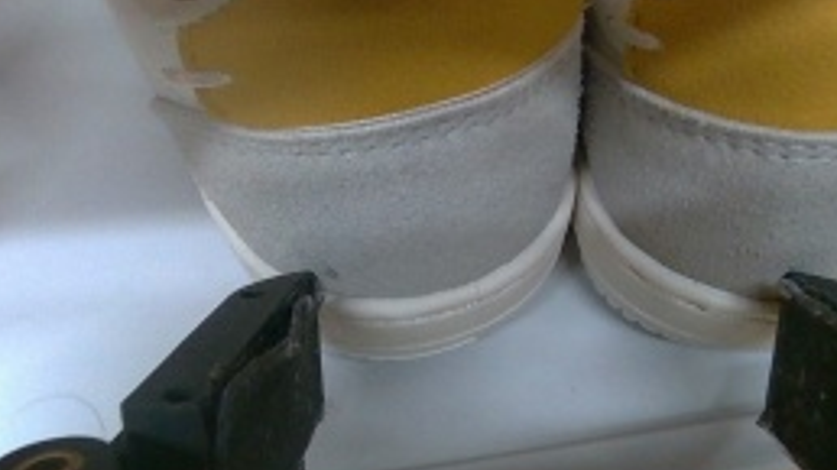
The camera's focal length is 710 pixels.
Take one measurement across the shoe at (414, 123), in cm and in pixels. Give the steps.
True size ≈ 5.2 cm
Edges: (170, 123), (575, 123)
Apparent size = 575 - 170 = 405 px
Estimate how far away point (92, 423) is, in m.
0.12
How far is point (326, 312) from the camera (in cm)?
9.5
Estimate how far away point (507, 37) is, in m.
0.08
